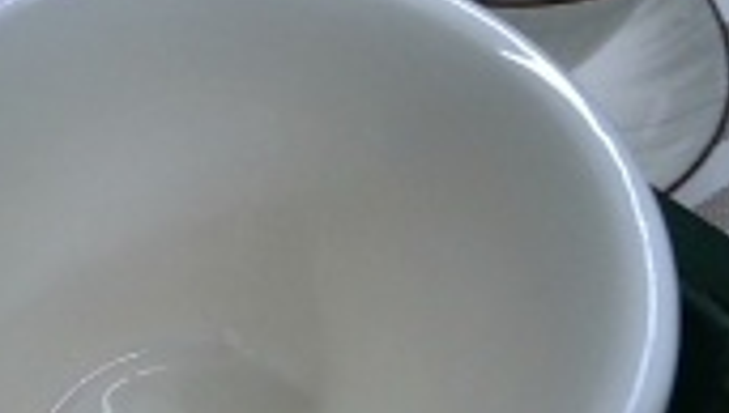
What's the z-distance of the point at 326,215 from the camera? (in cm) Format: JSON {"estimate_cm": 11.5}
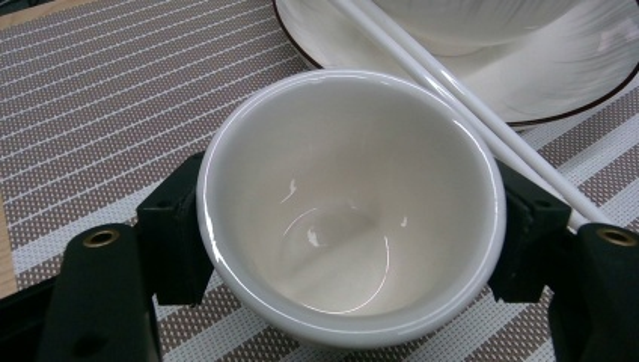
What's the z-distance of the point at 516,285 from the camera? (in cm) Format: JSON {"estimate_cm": 8.0}
